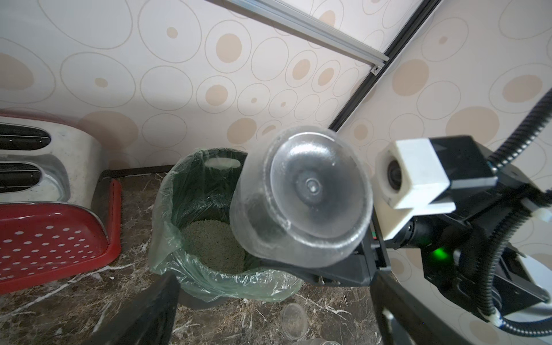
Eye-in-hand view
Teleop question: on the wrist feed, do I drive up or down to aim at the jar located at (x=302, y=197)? Needs to go up.
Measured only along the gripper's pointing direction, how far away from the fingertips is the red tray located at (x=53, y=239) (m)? Something like 0.130 meters.
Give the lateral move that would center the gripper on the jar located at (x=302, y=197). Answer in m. Approximately 0.014 meters right.
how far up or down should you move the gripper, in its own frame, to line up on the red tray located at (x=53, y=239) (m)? Move 0.103 meters down.
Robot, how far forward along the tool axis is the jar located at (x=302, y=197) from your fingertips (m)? 0.017 meters forward.
